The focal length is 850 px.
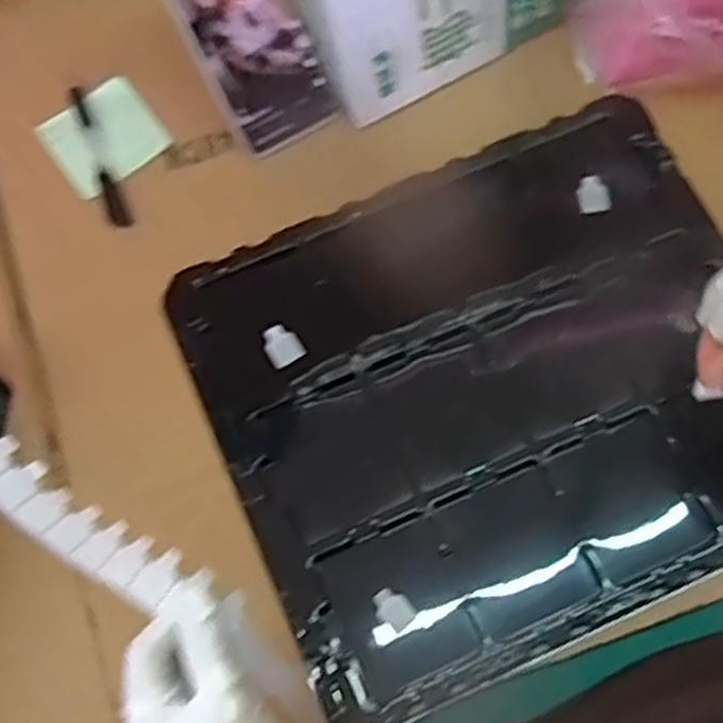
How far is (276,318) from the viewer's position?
2.005 ft

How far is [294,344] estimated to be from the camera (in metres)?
0.605

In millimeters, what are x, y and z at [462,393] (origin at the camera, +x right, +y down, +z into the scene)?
(72, 24, 582)

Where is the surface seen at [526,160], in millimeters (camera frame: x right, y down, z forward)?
(122, -141, 617)

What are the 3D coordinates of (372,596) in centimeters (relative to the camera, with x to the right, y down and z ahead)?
(0.9, 15.0, 52.9)

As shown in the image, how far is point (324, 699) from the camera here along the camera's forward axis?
50.4cm

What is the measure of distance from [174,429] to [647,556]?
0.320 m

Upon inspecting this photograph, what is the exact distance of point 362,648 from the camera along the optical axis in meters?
0.514

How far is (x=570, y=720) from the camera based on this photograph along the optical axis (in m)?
0.467

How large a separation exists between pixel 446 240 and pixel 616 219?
126 mm

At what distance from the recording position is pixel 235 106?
63.4 centimetres

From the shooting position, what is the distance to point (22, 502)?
47.5cm

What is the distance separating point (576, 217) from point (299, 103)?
216mm

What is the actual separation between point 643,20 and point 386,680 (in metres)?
0.458

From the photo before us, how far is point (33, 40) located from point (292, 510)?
450mm

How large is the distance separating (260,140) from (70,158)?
14.4 cm

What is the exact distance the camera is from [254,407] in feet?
1.932

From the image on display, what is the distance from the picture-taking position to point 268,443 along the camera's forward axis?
57.8 centimetres
